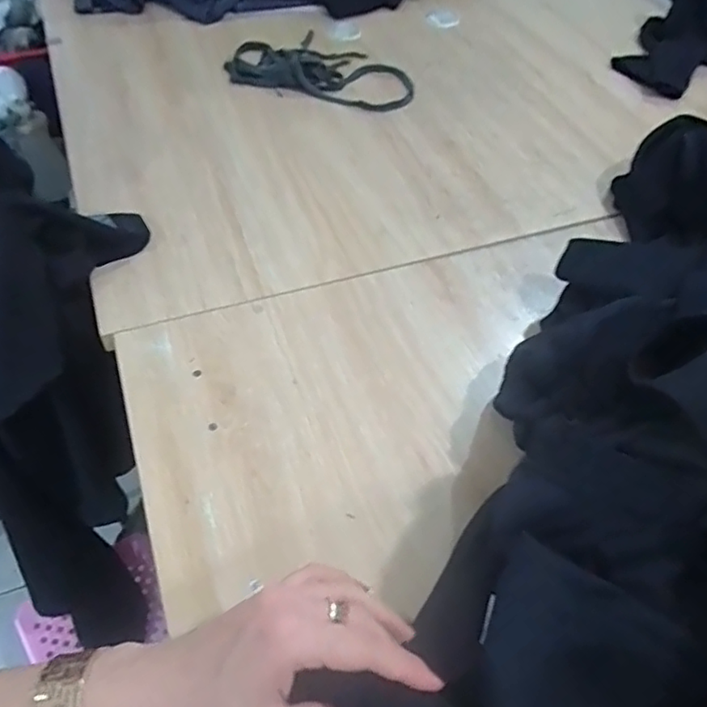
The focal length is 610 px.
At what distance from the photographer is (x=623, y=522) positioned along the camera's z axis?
0.36 meters

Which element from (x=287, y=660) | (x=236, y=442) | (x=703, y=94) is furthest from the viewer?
(x=703, y=94)

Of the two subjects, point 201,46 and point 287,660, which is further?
point 201,46

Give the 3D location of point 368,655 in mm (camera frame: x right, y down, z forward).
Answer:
(7, 143, 288)

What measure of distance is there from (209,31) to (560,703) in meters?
1.09

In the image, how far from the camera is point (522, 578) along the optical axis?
13.14 inches

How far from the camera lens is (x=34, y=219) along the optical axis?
1.998 feet

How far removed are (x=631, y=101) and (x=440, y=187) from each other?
40.6 centimetres

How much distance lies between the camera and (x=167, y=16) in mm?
1069

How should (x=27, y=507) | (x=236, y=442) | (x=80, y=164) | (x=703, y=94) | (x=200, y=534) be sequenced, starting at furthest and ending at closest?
1. (x=703, y=94)
2. (x=80, y=164)
3. (x=27, y=507)
4. (x=236, y=442)
5. (x=200, y=534)

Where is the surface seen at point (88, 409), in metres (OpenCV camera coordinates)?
(-0.286, 0.061, 0.659)

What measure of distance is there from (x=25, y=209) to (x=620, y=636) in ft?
2.03

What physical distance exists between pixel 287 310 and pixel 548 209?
374mm

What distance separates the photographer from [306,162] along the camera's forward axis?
2.672 feet

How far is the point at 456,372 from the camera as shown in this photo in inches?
24.79

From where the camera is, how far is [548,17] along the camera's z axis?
3.713ft

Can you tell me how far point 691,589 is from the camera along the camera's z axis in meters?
0.33

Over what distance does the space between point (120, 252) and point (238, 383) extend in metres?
0.23

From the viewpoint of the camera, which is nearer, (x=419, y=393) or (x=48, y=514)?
(x=419, y=393)

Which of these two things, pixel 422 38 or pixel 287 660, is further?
pixel 422 38

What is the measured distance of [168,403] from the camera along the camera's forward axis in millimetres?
579

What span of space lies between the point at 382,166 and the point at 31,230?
43.5 cm

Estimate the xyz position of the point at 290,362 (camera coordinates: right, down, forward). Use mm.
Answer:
(-64, 10, 624)
